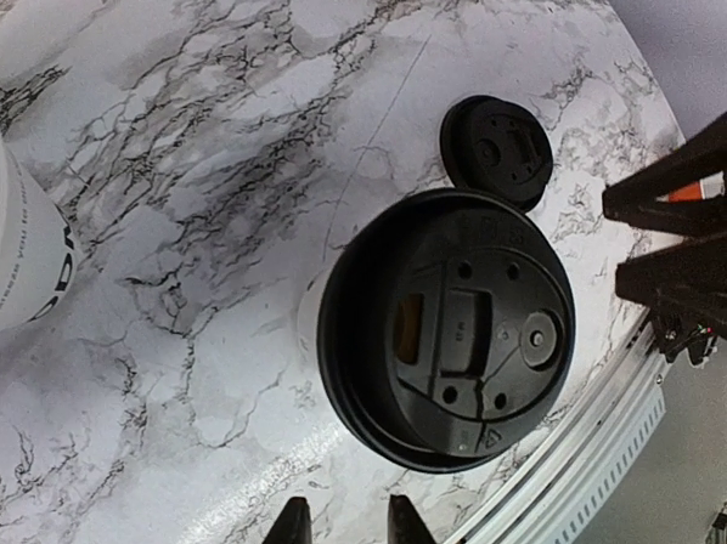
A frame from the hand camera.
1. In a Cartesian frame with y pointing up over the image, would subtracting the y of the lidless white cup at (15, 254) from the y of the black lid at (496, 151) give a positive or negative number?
positive
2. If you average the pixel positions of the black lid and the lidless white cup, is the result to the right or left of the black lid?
left
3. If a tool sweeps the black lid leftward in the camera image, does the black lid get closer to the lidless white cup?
yes
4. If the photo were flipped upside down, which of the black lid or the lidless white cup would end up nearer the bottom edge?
the black lid
